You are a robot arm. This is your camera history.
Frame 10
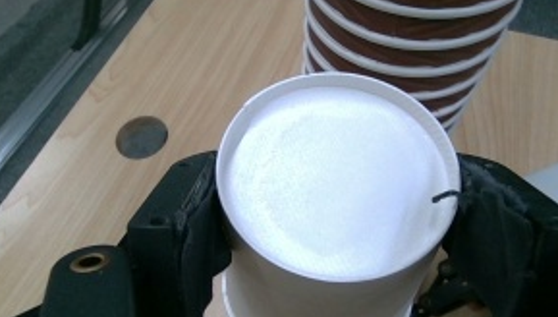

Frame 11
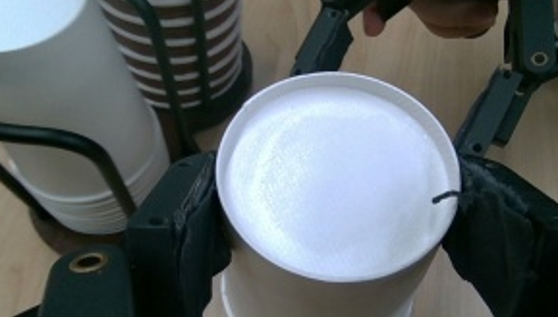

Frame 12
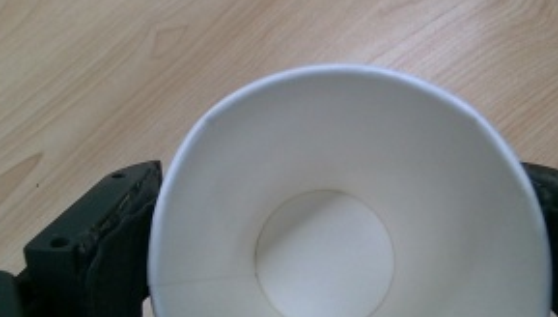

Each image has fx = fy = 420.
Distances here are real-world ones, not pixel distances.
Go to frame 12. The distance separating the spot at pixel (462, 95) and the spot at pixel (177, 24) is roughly 12.9 cm.
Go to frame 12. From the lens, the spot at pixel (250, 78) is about 18.4 cm away.
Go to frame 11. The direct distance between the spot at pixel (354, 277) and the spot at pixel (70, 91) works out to 13.4 cm.
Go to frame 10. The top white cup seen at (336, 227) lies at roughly 9.0 cm from the camera.
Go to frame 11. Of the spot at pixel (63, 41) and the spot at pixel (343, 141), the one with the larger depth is the spot at pixel (63, 41).
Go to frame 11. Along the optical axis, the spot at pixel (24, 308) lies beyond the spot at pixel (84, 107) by 6.1 cm.
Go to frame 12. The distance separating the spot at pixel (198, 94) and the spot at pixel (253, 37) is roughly 3.5 cm.
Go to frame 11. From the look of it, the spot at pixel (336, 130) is 10.3 cm from the camera.
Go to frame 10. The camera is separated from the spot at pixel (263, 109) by 10.5 cm.
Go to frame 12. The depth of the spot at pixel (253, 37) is 18.9 cm.
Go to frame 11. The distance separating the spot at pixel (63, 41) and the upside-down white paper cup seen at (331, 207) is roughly 11.6 cm.
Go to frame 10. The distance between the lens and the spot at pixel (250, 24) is 47.8 cm.
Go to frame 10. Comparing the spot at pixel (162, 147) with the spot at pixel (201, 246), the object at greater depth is the spot at pixel (162, 147).
